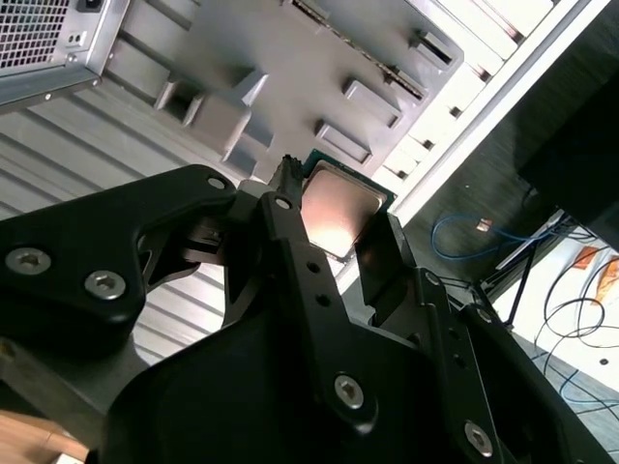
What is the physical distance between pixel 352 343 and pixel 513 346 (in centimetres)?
6.0

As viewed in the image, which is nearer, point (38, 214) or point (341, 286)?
point (38, 214)

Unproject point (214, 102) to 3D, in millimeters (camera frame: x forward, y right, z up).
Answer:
(228, -56, 75)

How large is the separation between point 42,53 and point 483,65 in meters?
0.363

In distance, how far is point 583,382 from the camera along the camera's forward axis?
69.32 inches

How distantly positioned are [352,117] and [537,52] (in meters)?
0.176

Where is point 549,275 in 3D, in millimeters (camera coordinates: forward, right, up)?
(1330, 846, -165)

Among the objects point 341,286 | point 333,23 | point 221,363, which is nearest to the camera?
point 221,363

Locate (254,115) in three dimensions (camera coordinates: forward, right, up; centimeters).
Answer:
(36.8, -5.2, 10.9)

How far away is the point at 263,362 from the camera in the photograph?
70 millimetres

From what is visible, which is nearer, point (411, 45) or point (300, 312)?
point (300, 312)

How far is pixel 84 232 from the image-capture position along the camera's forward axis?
0.243 feet

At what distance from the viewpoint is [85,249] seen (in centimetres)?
7.1

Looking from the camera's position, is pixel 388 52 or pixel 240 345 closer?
pixel 240 345

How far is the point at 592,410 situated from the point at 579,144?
4.943 ft

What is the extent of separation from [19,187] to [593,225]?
1154 millimetres

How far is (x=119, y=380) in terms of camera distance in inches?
2.58

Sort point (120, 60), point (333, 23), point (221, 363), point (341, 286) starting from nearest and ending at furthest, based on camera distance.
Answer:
point (221, 363) < point (333, 23) < point (120, 60) < point (341, 286)

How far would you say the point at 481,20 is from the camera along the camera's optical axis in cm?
33.2

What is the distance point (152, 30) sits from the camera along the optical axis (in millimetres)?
340

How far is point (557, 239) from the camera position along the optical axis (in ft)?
4.104

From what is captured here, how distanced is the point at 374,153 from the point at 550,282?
127.3 centimetres

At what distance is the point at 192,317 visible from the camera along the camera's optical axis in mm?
503
